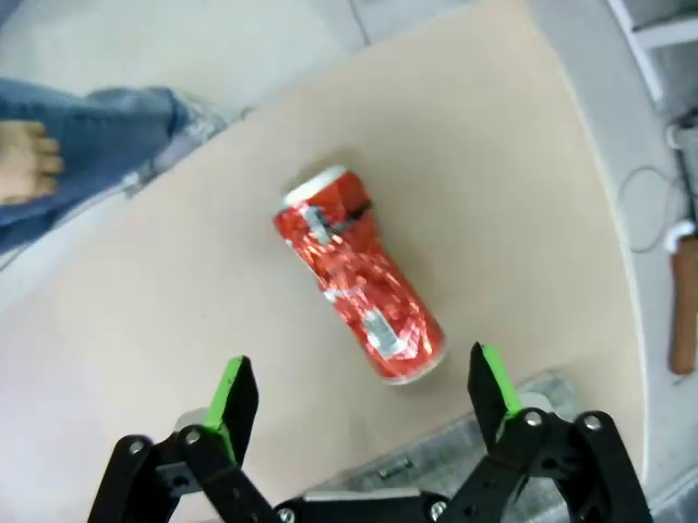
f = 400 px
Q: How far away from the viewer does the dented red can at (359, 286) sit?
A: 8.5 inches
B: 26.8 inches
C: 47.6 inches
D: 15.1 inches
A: A
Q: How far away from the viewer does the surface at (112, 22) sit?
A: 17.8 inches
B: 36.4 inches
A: B
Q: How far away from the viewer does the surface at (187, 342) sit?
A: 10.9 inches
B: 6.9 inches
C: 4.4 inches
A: A
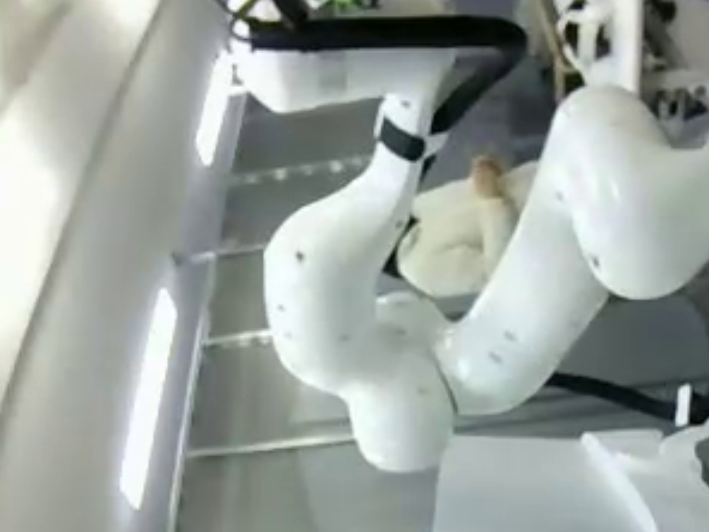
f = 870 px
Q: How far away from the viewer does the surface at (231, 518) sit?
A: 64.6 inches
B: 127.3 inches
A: B
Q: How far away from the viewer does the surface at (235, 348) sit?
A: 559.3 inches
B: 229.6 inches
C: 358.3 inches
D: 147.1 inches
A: D
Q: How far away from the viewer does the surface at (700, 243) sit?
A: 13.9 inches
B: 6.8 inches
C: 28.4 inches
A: C
